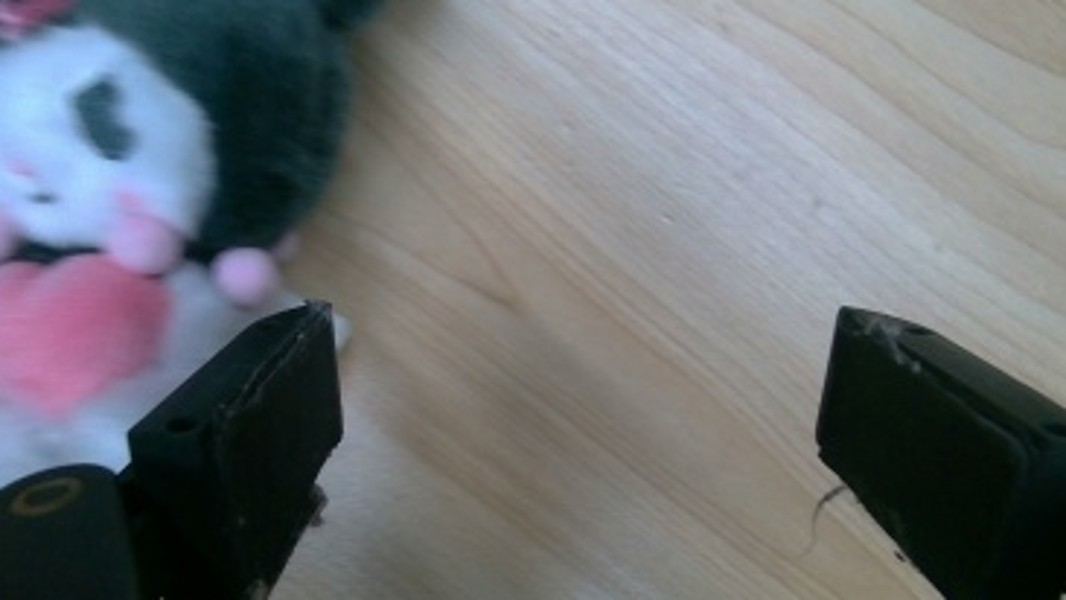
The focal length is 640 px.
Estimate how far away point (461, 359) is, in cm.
14.7
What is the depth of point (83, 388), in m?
0.093
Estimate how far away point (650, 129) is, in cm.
14.6
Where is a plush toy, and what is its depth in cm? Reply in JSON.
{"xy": [129, 91], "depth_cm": 8.9}
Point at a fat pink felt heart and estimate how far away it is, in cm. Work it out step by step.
Position in the image: (56, 324)
Opposite edges: (23, 406), (91, 254)
Apparent size = sqrt((91 - 23)**2 + (406 - 254)**2) = 167 px
Actual size ~ 2.4 cm
Depth = focal length * actual size / apparent size = 640 * 2.4 / 167 = 9.2 cm
